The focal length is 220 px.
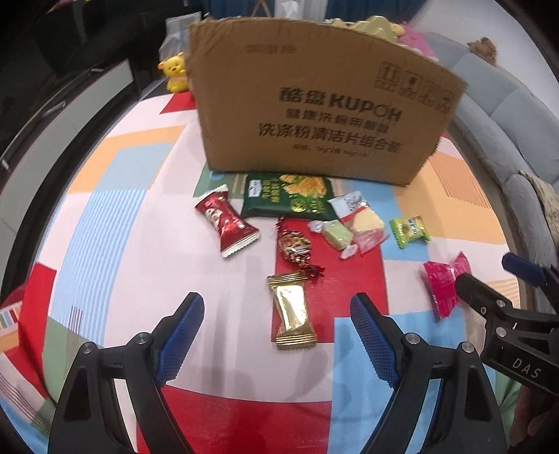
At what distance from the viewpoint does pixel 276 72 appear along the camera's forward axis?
0.382 feet

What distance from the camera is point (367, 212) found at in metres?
0.186

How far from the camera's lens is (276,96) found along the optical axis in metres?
0.135

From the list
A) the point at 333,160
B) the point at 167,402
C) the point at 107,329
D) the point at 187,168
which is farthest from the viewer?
the point at 187,168

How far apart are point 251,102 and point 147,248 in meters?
0.151

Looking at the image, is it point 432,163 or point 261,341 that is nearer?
point 261,341

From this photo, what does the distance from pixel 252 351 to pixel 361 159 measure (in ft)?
0.631

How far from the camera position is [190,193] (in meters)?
0.199

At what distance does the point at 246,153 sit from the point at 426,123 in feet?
0.562

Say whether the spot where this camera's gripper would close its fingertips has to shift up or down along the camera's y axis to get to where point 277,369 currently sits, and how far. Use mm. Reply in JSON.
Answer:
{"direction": "down", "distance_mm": 58}

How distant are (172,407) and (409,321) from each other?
0.203 meters

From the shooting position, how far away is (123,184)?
204 mm

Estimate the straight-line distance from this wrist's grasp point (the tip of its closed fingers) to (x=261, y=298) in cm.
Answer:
2.9

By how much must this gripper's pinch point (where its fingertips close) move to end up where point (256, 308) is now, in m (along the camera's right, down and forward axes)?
(-0.015, 0.017, 0.021)

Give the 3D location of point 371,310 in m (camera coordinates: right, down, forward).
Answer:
(0.045, 0.035, 0.092)

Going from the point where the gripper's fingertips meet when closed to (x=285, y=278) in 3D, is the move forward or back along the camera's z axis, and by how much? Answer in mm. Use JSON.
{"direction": "forward", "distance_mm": 27}

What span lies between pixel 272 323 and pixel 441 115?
0.748ft

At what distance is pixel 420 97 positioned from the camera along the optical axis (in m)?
0.117

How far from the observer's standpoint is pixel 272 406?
0.116 m

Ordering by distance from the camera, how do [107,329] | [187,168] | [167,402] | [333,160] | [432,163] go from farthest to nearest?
[432,163]
[187,168]
[333,160]
[107,329]
[167,402]

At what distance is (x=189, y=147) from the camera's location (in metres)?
0.235

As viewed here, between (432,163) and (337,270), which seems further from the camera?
(432,163)

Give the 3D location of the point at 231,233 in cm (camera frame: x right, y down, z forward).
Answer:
(-3.5, -0.3, 16.4)

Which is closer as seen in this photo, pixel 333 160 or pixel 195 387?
pixel 195 387

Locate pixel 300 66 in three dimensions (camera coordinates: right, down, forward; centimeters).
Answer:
(1.6, -11.7, 11.2)

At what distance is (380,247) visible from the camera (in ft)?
0.596

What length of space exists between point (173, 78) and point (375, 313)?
482 mm
